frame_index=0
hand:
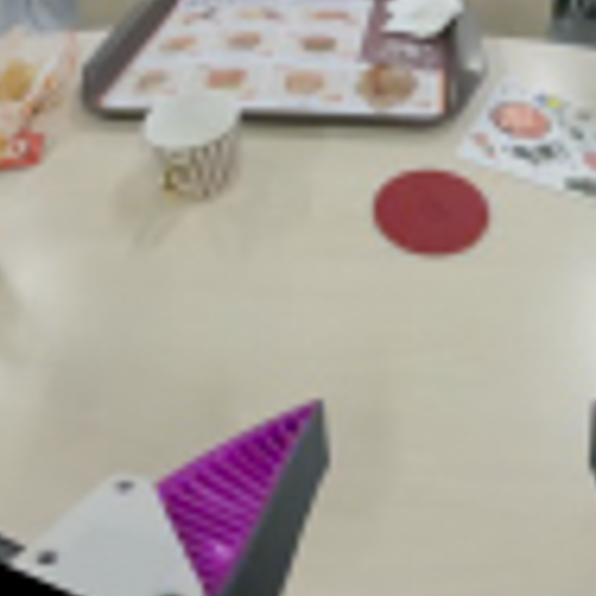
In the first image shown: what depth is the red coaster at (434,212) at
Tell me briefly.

I'd estimate 16.1 in.

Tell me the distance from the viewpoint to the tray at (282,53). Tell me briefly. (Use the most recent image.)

Around 21.5 in.

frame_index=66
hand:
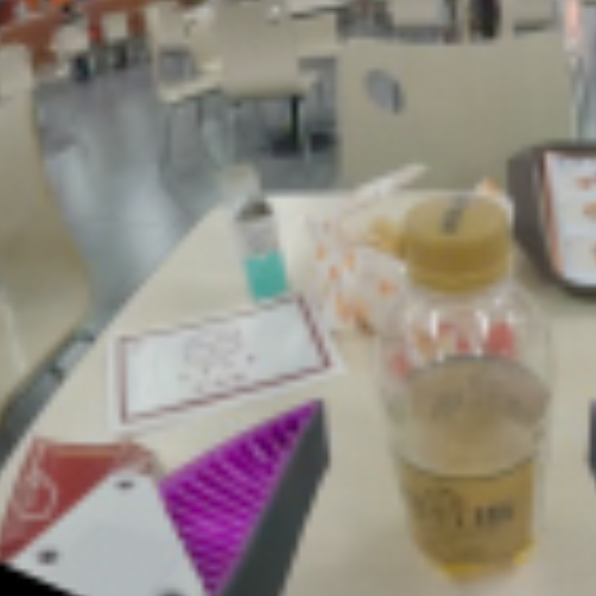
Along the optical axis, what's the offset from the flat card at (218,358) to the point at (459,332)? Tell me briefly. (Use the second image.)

That's about -10.1 in.

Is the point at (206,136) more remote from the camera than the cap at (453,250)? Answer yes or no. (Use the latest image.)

yes

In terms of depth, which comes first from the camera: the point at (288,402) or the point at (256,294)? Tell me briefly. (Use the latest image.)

Should be the point at (288,402).

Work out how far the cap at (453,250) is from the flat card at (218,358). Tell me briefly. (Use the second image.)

11.6 in

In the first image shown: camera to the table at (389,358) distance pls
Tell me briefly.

Roughly 13.6 in.

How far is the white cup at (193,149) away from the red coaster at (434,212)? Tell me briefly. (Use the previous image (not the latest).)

Just about 7.4 in.

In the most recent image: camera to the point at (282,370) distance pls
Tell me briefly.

15.2 in or so.

